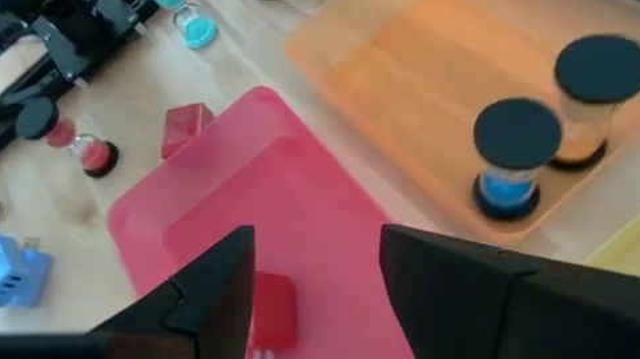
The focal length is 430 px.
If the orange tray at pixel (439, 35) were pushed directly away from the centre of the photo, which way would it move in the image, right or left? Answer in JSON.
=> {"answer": "right"}
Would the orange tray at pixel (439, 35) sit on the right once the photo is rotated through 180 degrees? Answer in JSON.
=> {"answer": "no"}
